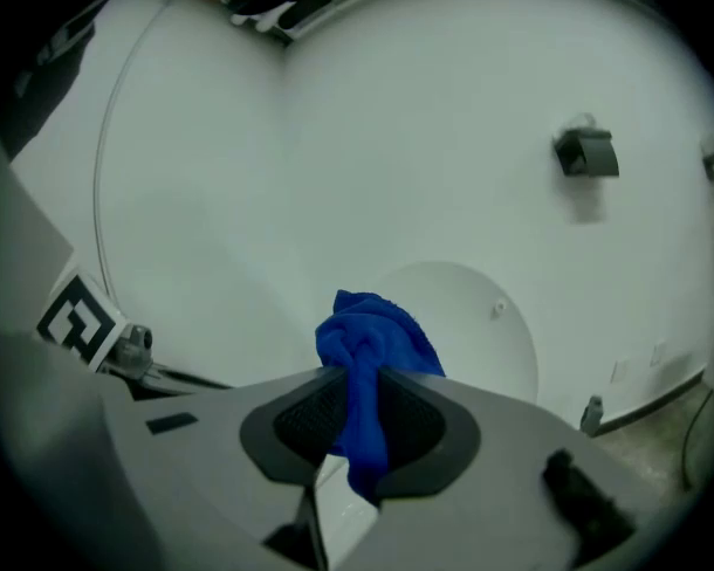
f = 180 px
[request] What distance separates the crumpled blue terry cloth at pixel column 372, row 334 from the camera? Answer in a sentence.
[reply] The depth of the crumpled blue terry cloth at pixel column 372, row 334 is 0.108 meters.
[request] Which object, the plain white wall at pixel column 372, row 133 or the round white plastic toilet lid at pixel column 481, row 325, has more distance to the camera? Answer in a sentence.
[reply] Of the plain white wall at pixel column 372, row 133 and the round white plastic toilet lid at pixel column 481, row 325, the camera is farther from the plain white wall.
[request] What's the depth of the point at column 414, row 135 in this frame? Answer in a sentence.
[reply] The point at column 414, row 135 is at a depth of 0.462 meters.
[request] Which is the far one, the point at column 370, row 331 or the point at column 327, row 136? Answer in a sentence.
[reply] Of the pair the point at column 370, row 331 and the point at column 327, row 136, the one farther out is the point at column 327, row 136.
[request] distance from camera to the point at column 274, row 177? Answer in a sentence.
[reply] The distance from the camera to the point at column 274, row 177 comes out to 0.702 meters.
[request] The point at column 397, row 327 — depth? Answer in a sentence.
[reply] The z-distance from the camera to the point at column 397, row 327 is 0.112 meters.
